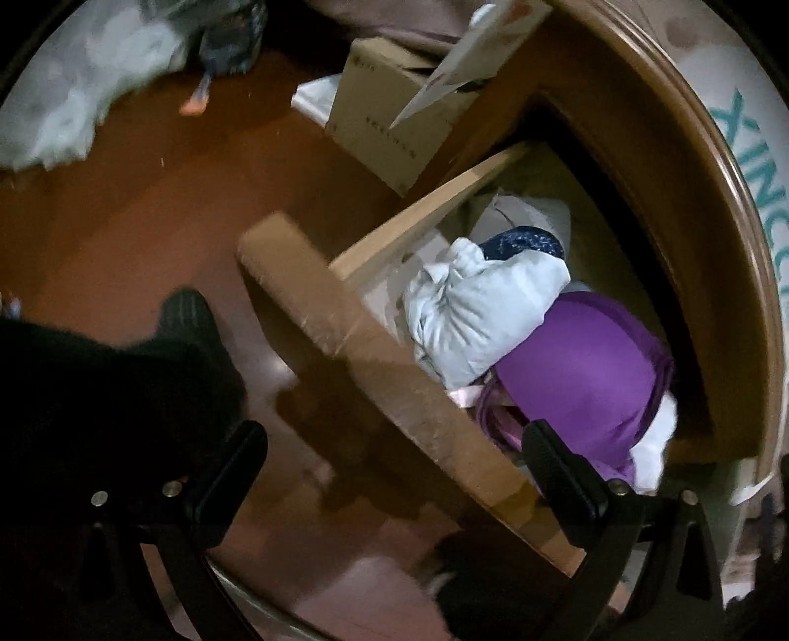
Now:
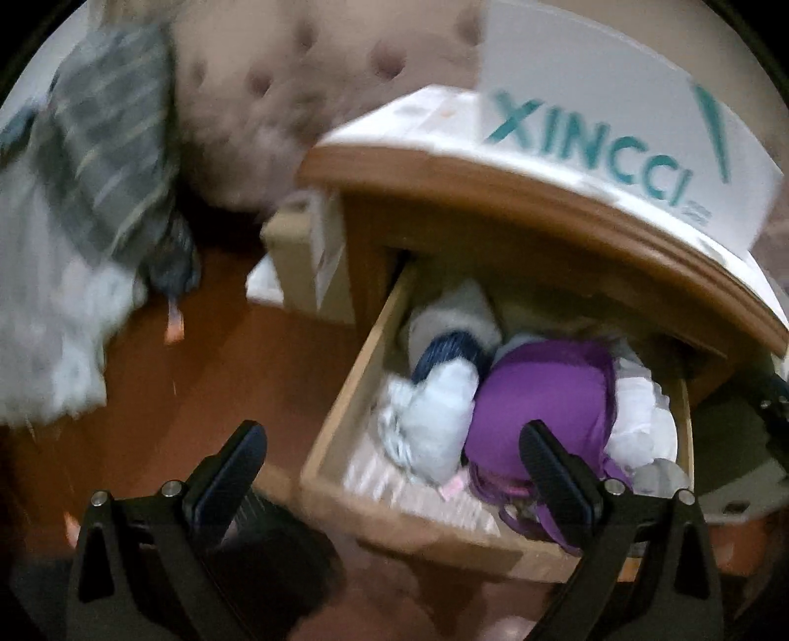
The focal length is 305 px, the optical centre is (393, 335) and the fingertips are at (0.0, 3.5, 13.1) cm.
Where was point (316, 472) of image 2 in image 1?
[349, 273]
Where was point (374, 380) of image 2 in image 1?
[423, 230]
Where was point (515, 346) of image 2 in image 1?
[583, 290]
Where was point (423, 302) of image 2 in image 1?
[506, 188]
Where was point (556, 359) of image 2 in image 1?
[627, 331]
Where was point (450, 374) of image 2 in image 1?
[550, 269]
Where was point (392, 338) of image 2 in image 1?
[465, 199]
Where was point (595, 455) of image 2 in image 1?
[623, 453]
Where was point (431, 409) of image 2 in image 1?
[507, 292]
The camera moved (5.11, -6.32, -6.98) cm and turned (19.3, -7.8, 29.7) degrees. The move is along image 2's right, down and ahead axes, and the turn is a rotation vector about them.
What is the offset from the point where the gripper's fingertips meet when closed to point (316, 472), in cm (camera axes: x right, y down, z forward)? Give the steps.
In image 1: (349, 273)
Lens distortion: too large to triangulate
Depth ≈ 19.8 cm
Right of the camera ≈ -5.5 cm
Down from the camera ≈ 9.8 cm
From the fingertips = (right, down, depth) − fingertips = (-5.5, 9.8, 19.8) − (0.0, 3.5, 13.1) = (-5.5, 6.3, 6.7) cm
Between the fingers? no
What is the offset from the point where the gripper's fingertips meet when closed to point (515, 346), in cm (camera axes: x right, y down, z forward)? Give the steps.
In image 1: (583, 290)
Lens distortion: too large to triangulate
Depth ≈ 29.4 cm
Right of the camera ≈ 12.4 cm
Down from the camera ≈ 1.2 cm
From the fingertips = (right, down, depth) − fingertips = (12.4, 1.2, 29.4) − (0.0, 3.5, 13.1) = (12.4, -2.3, 16.3) cm
Between the fingers? no
